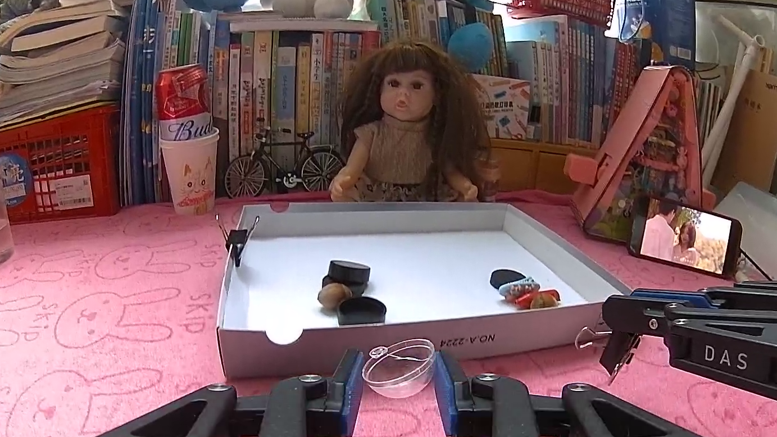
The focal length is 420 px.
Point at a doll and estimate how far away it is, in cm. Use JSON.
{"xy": [415, 139], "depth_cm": 50.7}
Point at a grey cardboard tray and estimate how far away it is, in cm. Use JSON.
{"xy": [431, 258], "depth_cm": 41.0}
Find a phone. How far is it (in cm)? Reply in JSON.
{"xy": [671, 232], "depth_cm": 45.5}
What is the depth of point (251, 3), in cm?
55.1
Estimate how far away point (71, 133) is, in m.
0.403
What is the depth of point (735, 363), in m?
0.109
